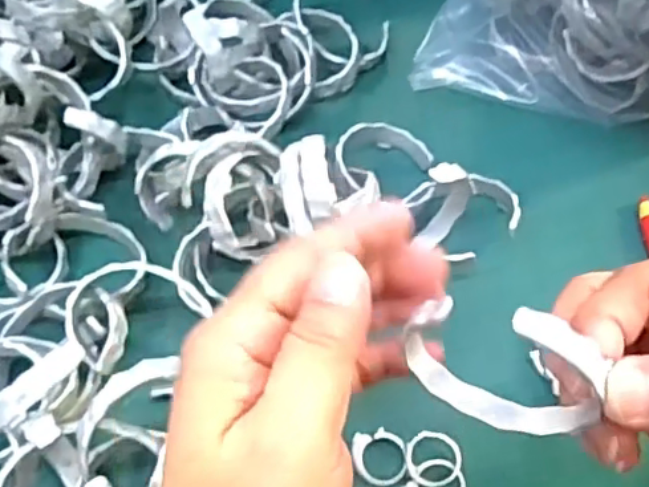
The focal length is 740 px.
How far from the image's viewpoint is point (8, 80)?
1.118 feet

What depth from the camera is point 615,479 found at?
294 millimetres

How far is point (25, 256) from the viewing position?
1.198ft

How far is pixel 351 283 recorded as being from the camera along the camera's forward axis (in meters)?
0.204

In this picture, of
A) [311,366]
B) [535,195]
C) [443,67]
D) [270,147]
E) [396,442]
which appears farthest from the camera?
[443,67]

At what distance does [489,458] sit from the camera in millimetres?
300

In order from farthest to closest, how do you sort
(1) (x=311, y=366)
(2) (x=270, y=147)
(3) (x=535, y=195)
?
(3) (x=535, y=195), (2) (x=270, y=147), (1) (x=311, y=366)

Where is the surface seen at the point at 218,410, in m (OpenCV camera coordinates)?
(-0.027, 0.043, 0.191)

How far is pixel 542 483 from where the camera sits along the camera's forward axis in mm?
296

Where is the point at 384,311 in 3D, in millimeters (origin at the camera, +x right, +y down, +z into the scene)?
(21, 23, 251)

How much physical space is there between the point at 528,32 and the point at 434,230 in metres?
0.138

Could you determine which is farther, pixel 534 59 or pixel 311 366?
pixel 534 59

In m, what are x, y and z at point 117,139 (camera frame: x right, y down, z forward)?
(-0.100, -0.050, 0.372)

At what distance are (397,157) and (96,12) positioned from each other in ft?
0.569

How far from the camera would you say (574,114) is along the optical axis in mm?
394

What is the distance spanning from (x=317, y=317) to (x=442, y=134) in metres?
0.231

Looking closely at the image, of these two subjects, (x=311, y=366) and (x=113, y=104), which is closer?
(x=311, y=366)

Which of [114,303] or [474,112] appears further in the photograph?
[474,112]

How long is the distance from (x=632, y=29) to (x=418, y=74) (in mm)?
121

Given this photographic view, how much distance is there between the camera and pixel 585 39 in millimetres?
369

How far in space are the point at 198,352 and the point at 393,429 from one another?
0.133m

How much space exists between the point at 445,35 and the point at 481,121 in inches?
2.23

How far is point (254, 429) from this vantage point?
7.36 inches
